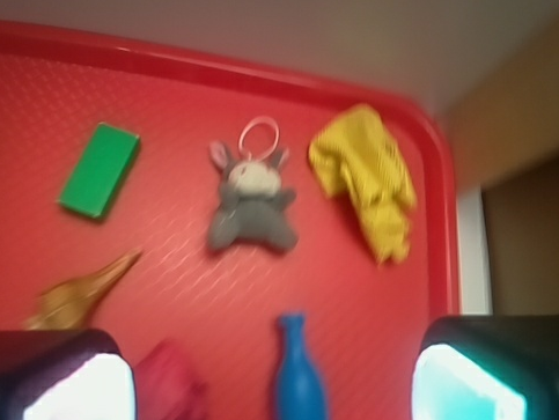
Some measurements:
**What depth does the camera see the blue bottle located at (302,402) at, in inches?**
8.8 inches.

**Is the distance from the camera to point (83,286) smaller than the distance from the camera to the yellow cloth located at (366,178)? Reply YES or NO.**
YES.

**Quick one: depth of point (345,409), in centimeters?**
25.1 centimeters.

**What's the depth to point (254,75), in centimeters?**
28.8 centimeters.

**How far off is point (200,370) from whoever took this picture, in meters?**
0.237 meters.

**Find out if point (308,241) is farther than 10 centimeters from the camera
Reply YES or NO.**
YES.

